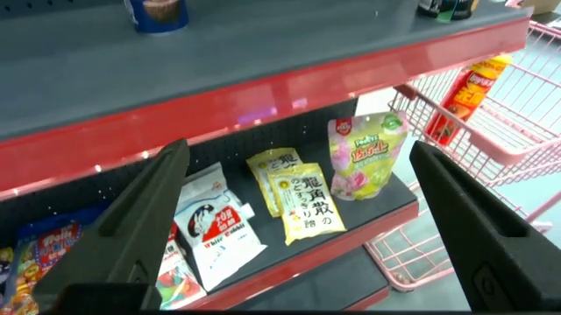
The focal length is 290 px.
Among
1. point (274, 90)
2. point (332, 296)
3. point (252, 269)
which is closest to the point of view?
point (274, 90)

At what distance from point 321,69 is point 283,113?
5.6 centimetres

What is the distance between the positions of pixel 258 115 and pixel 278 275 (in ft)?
1.311

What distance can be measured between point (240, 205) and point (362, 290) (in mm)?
530

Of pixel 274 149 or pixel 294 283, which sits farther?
pixel 294 283

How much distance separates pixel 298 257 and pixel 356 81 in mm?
392

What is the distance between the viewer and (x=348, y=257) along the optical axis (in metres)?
0.963

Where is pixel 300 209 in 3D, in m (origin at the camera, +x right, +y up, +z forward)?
(0.042, -0.097, 0.608)

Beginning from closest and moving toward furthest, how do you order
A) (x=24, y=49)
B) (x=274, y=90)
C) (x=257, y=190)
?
(x=274, y=90) < (x=24, y=49) < (x=257, y=190)

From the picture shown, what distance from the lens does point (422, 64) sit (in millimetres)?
317

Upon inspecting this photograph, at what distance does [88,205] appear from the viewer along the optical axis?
2.014 ft

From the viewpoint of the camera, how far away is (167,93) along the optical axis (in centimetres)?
23.6

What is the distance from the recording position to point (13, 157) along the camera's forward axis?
0.206 metres

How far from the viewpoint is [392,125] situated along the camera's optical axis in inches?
22.74

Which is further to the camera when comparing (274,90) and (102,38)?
(102,38)

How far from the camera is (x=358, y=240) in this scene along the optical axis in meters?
0.623

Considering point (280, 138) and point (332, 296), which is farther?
point (332, 296)

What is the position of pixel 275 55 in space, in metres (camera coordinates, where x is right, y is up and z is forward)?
(-0.004, 0.106, 0.278)

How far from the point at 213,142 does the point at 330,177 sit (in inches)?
11.39

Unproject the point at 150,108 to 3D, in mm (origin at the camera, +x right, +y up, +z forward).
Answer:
(-104, 45, 229)

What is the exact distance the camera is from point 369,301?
35.53 inches

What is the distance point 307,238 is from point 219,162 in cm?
27.8

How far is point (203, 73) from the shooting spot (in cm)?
25.6
